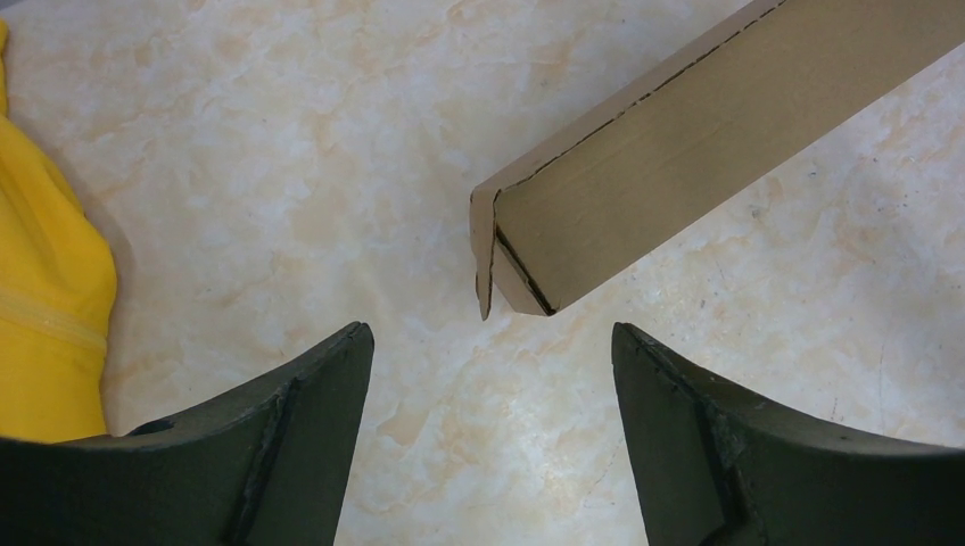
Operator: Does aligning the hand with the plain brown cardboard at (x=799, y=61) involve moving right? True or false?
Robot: true
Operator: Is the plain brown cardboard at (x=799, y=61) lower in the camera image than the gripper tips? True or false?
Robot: False.
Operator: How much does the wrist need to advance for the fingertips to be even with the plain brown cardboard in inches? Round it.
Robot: 5 inches.
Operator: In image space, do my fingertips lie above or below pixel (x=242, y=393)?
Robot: Above.
